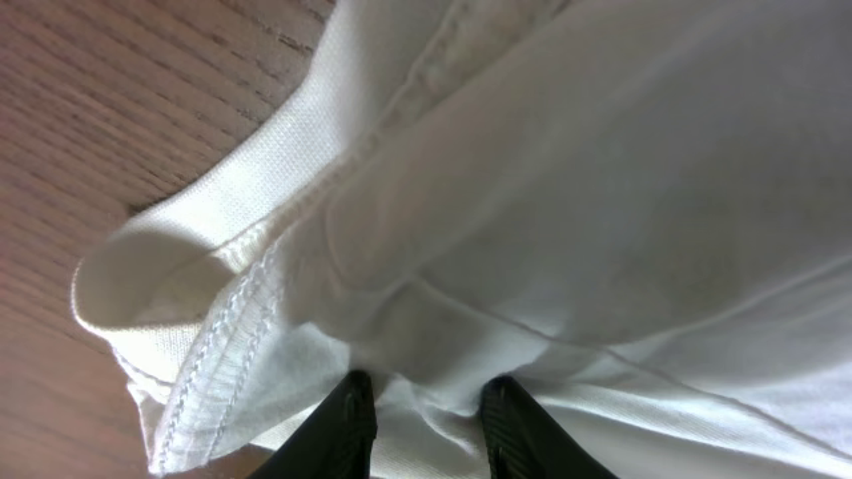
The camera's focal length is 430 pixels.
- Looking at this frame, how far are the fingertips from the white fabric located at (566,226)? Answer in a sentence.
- The gap from the gripper tips to the white fabric located at (566,226) is around 5.2 cm.
